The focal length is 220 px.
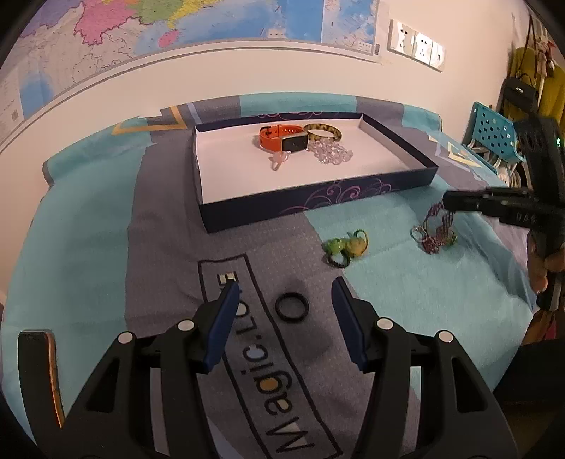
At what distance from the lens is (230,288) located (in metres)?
0.105

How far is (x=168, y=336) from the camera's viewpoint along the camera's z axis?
65 millimetres

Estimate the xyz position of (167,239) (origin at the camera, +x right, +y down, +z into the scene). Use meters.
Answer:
(-0.100, 0.010, 0.167)

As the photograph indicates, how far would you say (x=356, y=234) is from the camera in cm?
17.9

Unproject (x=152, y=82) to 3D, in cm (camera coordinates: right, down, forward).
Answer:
(-22.5, -24.9, 25.6)

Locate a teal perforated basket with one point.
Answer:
(491, 131)

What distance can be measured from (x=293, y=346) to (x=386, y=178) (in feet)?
0.602

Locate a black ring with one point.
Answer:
[292,306]

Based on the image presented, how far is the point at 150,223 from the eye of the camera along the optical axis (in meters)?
0.178

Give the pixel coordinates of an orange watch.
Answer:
(279, 136)

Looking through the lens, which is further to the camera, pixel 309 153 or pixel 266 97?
pixel 266 97

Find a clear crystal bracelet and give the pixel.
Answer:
[330,153]

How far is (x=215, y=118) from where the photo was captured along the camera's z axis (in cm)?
33.6

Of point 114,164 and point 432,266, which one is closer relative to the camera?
point 432,266

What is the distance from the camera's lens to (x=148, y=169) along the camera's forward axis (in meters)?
0.237

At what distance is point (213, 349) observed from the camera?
0.070 m

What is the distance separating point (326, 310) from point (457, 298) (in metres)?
0.127

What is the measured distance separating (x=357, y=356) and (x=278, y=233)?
12.6 cm

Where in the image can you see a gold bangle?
(323,131)

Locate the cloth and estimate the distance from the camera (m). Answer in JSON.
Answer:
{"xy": [406, 282], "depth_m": 0.154}

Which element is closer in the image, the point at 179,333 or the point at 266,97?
the point at 179,333

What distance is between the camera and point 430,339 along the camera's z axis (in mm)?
65

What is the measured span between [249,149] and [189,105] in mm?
163
